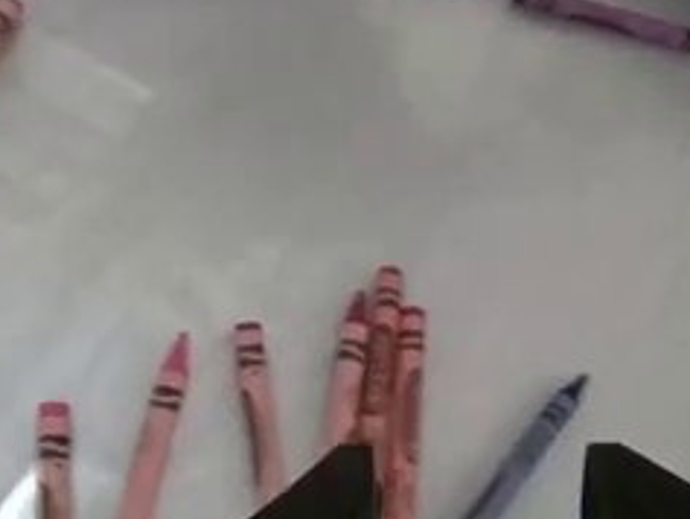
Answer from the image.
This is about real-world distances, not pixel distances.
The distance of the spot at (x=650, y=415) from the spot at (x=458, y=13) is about 15.9 cm.
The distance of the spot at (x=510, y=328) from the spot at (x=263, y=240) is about 8.4 cm.
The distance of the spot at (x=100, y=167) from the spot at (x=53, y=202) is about 1.8 cm.
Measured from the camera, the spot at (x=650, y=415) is 30.2 cm away.
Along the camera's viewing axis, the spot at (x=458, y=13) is 34.9 cm out.
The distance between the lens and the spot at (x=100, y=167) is 29.3 cm.
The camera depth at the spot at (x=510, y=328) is 30.4 cm.
